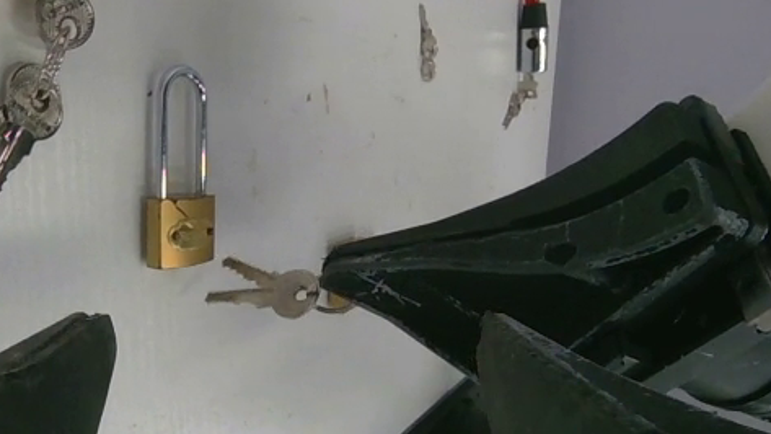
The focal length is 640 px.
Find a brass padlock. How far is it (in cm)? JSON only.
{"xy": [180, 221], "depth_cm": 23.4}
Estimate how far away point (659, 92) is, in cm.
69.0
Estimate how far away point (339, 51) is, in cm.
33.0
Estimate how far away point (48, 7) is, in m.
0.180
